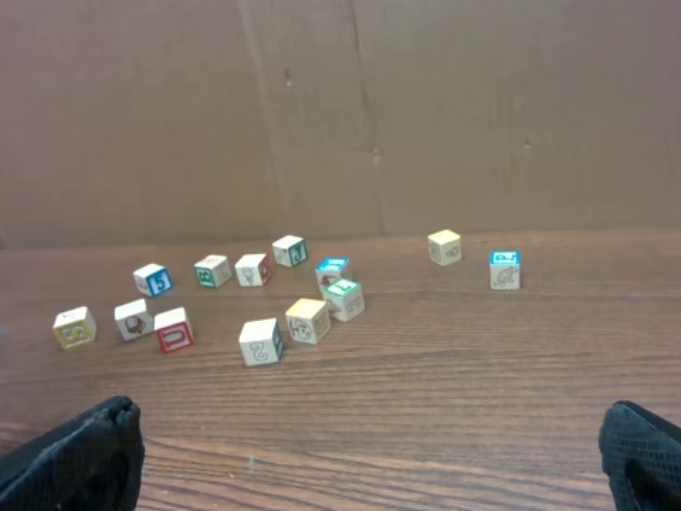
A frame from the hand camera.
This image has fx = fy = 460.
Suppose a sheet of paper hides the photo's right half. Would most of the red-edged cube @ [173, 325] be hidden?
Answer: No
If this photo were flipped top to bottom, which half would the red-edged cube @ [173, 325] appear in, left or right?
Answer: Left
